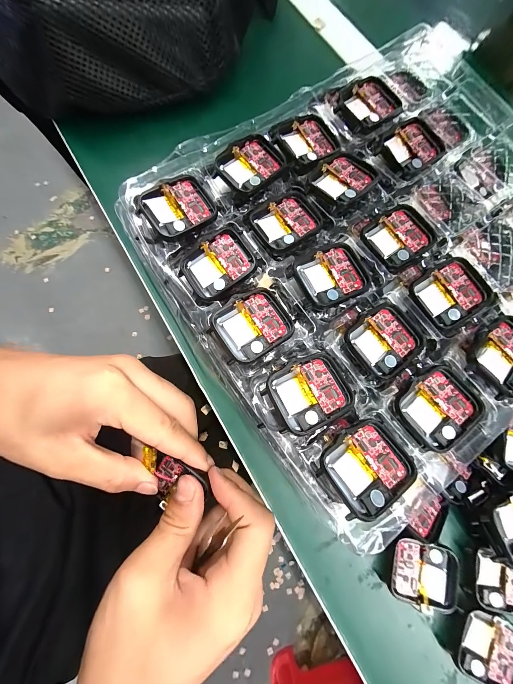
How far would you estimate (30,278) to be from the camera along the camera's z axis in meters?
0.942

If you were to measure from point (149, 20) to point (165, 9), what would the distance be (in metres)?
0.015

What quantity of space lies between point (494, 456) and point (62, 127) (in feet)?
1.466

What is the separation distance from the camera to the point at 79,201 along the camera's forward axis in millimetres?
990

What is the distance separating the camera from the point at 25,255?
954 millimetres

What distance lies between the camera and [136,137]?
0.267 meters

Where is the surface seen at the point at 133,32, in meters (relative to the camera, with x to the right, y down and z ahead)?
(-0.096, -0.242, 0.206)

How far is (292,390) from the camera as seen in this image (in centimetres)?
15.0

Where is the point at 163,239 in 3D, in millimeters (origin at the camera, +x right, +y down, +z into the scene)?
(-59, -65, 167)

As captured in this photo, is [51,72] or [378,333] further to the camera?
[51,72]

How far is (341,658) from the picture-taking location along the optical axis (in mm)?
746

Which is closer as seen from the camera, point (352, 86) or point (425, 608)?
point (425, 608)

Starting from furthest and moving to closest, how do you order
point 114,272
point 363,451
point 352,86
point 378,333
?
point 114,272 → point 352,86 → point 378,333 → point 363,451

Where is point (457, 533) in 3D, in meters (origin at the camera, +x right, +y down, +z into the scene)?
(0.143, 0.136, 0.188)

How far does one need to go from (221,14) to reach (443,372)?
1.105 ft

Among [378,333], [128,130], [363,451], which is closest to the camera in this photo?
[363,451]

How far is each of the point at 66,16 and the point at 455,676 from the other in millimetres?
523

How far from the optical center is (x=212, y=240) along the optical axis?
17.0cm

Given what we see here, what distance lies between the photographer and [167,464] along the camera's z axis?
0.178 meters

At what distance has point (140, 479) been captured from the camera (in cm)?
16.6

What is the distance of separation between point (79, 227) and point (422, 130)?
1.154m

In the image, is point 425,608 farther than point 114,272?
No

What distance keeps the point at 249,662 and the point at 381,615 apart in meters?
0.933
